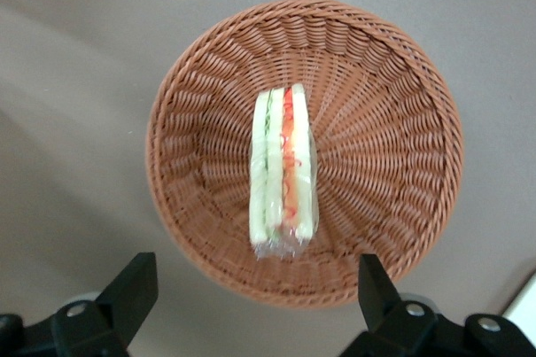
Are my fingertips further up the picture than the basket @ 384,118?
no
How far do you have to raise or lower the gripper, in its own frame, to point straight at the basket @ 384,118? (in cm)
5.2 centimeters up
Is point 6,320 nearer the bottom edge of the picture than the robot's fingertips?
yes
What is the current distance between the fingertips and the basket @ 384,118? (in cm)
roughly 22.7 centimeters
